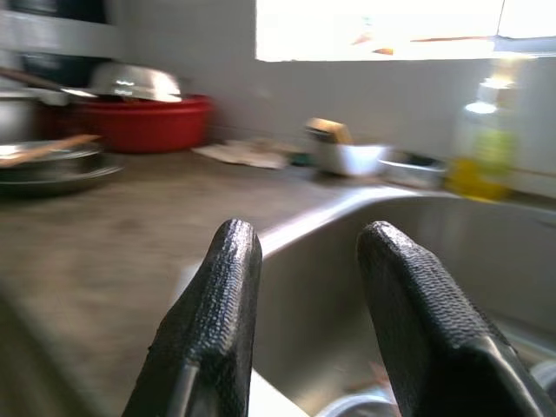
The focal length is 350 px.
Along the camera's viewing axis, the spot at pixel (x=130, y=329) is 22 centimeters out.
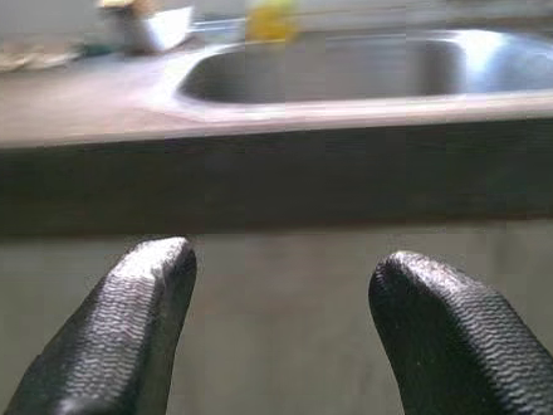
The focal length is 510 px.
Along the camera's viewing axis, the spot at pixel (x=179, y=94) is 50 centimeters out.
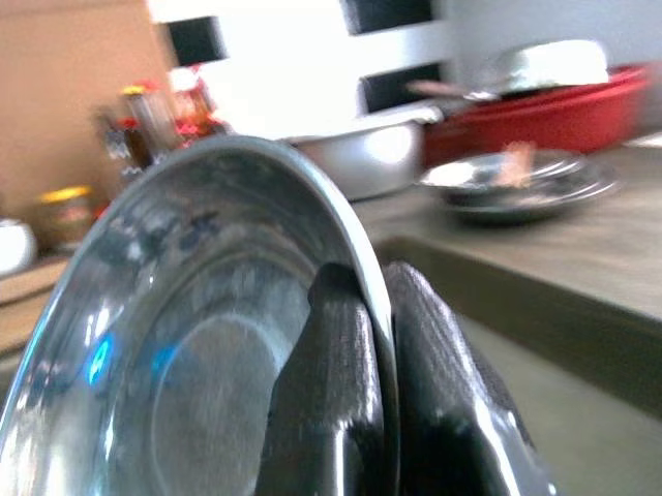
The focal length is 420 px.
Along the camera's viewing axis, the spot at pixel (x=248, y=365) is 14 centimeters out.
